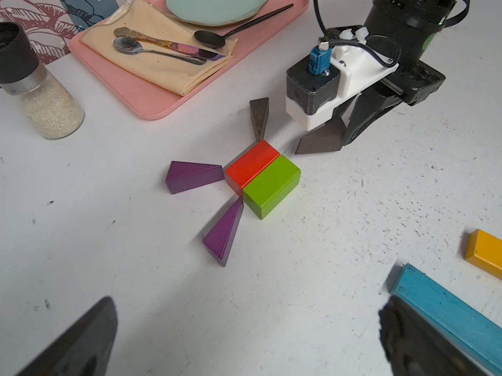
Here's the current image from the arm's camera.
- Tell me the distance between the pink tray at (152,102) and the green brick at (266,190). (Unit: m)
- They're about 0.224 m apart.
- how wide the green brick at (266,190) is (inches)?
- roughly 1.4 in
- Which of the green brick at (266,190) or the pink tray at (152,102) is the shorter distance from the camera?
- The closer one is the green brick.
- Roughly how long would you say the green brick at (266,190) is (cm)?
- around 6.5 cm
